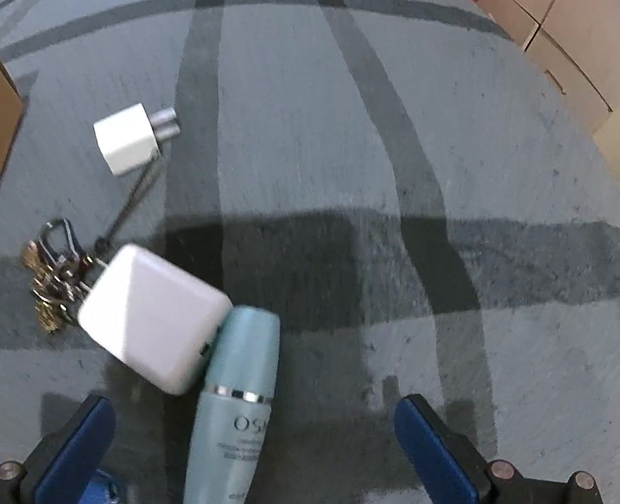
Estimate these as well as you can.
Prompt: Is the small white plug at (127, 147) less than 7cm from the camera? True or false?
Response: false

Prompt: Tell me the distance from the camera to the large white charger at (151, 318).
Response: 11.0cm

Prompt: If I'm looking through this camera, how far away is the pale blue bottle at (232, 419)?
Response: 10.1cm

Prompt: For this image, is the grey plaid cover at (429, 164) less than 9cm away from the camera? True or false?
Response: false

Prompt: From where this photo was taken, how far away is the surface at (501, 301)?
Response: 15.1cm

Prompt: Depth ordering question: the blue tag at (96, 496) in front of the surface at (485, 470) relative to the camera? True or false?
Response: false

Prompt: What's the spatial distance between the grey plaid cover at (429, 164) and the small white plug at (127, 147)?
Response: 16.1cm

Prompt: Estimate how far from the lens the surface at (135, 103) is.
Response: 18.3cm

